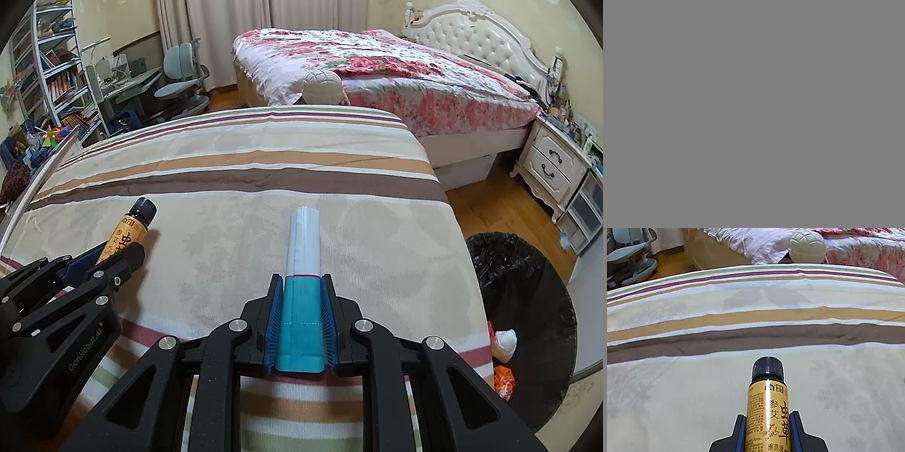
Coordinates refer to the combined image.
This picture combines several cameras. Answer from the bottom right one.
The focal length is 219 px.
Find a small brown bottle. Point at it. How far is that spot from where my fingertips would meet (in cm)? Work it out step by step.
Where the fingertips would meet: pixel (766, 424), depth ≈ 13.1 cm
Small brown bottle: pixel (768, 417), depth ≈ 10.3 cm
Forward = object depth − fingertip depth = 10.3 − 13.1 = -2.8 cm
Right of the fingertips ≈ 0.1 cm
Down from the fingertips ≈ -1.1 cm
Straight-line distance = √(forward² + right² + down²) = √((-2.8)² + 0.1² + (-1.1)²) = 3.0 cm
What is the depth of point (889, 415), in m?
0.14
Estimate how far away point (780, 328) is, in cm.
20.2
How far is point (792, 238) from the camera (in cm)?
45.2
